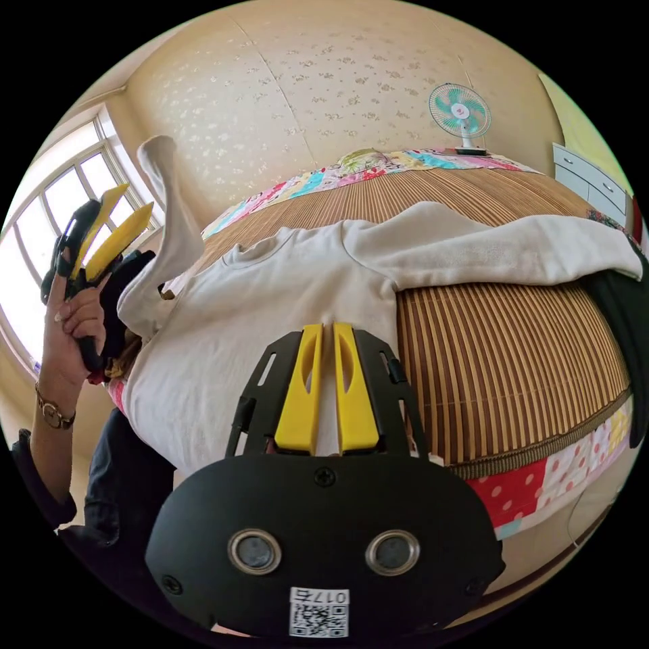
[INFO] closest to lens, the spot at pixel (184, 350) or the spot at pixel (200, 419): spot at pixel (200, 419)
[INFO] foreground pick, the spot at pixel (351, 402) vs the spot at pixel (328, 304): spot at pixel (351, 402)
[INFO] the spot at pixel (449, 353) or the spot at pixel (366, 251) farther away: spot at pixel (366, 251)
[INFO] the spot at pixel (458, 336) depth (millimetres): 142
